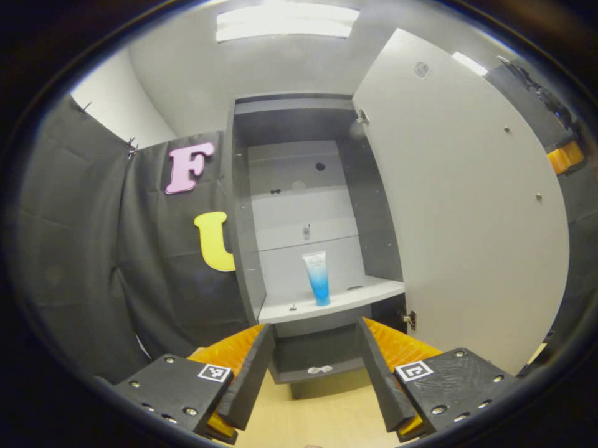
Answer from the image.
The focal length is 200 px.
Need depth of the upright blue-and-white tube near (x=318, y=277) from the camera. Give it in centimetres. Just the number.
45.0
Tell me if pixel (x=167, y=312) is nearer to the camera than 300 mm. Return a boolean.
False
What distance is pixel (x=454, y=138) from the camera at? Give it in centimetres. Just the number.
22.1
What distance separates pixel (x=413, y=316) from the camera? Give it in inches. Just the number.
14.9
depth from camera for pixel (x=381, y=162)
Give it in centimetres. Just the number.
46.6
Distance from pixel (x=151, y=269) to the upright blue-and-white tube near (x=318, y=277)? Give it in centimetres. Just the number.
91.2
